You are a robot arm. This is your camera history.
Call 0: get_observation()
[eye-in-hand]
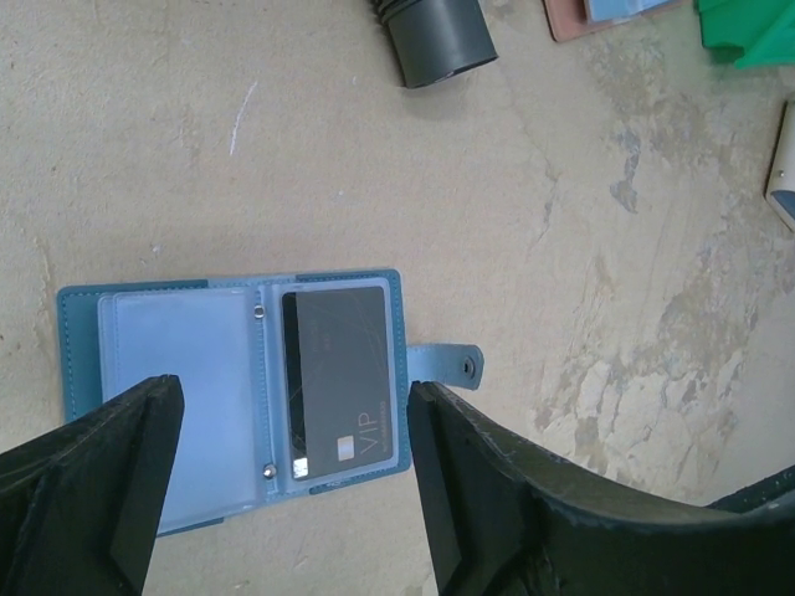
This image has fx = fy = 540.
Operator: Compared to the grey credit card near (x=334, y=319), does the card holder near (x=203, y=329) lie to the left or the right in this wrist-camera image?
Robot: Left
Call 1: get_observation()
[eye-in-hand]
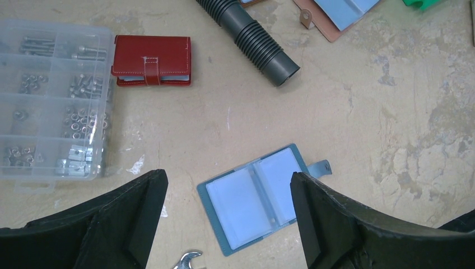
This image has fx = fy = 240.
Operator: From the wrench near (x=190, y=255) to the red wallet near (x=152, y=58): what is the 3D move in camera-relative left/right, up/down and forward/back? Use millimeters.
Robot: 54 mm to the left, 266 mm up, 9 mm forward
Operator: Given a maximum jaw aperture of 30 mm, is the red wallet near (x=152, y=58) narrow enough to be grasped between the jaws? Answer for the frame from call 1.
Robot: No
